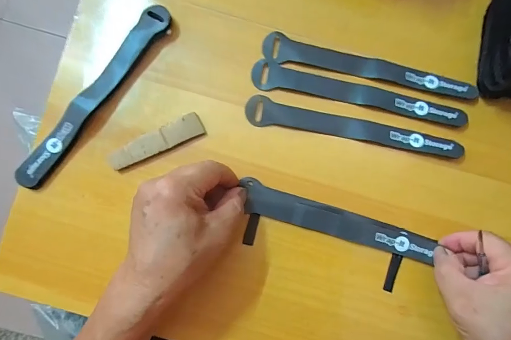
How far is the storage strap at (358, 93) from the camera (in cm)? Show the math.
Endpoints: (251, 72), (466, 124)
Real span ≈ 20.1 cm
Span in pixels = √((466 − 251)² + (124 − 72)²) = 221 px
Focal length ≈ 330 px
Depth = focal length × real span ÷ span in pixels = 330 × 20.1 ÷ 221 = 30.0 cm
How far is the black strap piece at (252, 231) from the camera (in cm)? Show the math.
Endpoints: (255, 213), (247, 245)
Real span ≈ 3.0 cm
Span in pixels = √((255 − 247)² + (245 − 213)²) = 33 px
Depth = focal length × real span ÷ span in pixels = 330 × 3.0 ÷ 33 = 30.0 cm
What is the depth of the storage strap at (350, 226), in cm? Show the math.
Endpoints: (246, 194), (433, 257)
Real span ≈ 17.6 cm
Span in pixels = √((433 − 246)² + (257 − 194)²) = 197 px
Depth = focal length × real span ÷ span in pixels = 330 × 17.6 ÷ 197 = 29.5 cm
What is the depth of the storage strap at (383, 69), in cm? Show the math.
Endpoints: (262, 42), (477, 99)
Real span ≈ 20.2 cm
Span in pixels = √((477 − 262)² + (99 − 42)²) = 222 px
Depth = focal length × real span ÷ span in pixels = 330 × 20.2 ÷ 222 = 30.0 cm
